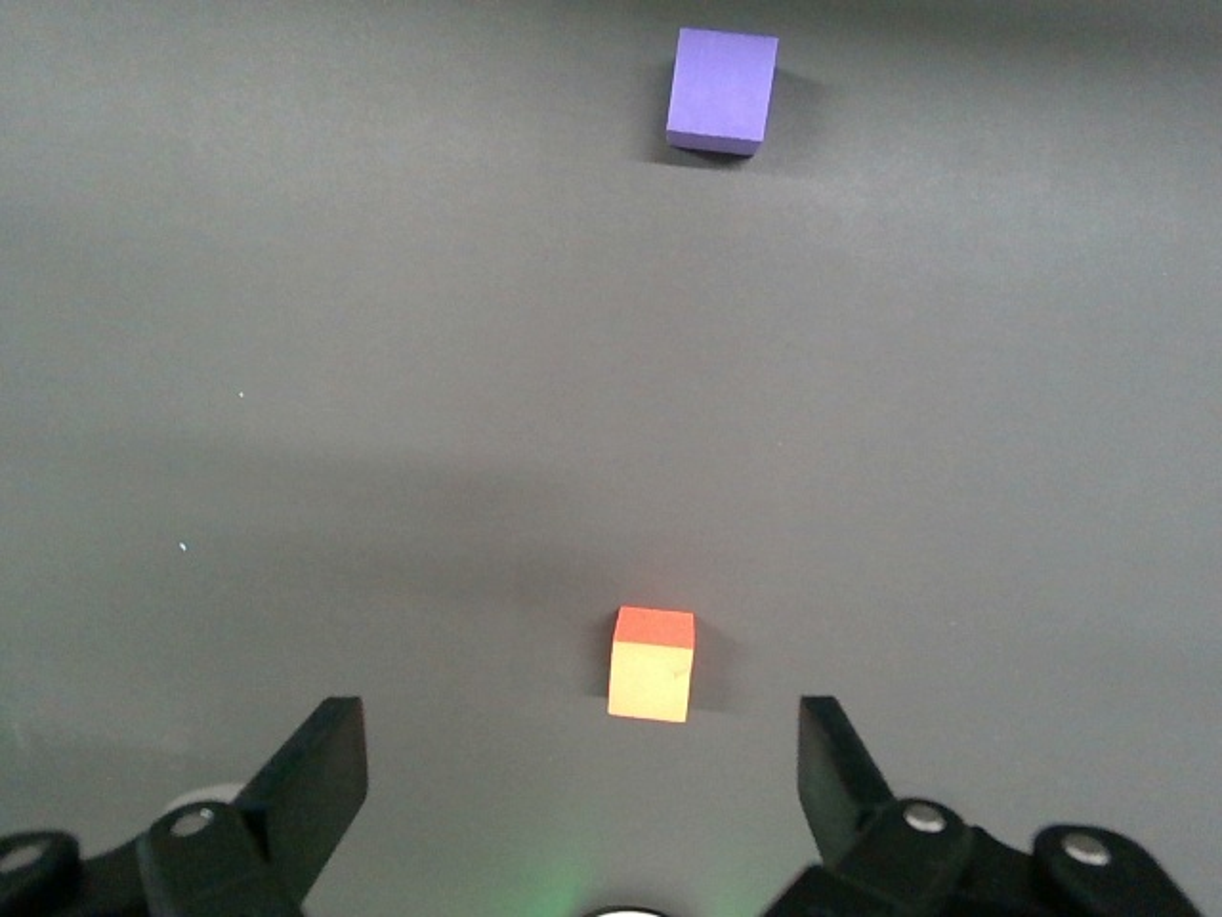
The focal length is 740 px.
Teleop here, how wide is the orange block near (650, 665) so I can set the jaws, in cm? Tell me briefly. For the orange block near (650, 665), the width is 6.3 cm.
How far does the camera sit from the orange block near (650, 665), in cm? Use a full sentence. From where the picture was taken, the orange block near (650, 665) is about 55.4 cm away.
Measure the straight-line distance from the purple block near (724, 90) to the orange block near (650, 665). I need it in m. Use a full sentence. Measured point to point, the purple block near (724, 90) and the orange block near (650, 665) are 0.399 m apart.
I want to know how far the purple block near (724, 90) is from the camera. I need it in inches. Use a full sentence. The camera is separated from the purple block near (724, 90) by 18.1 in.
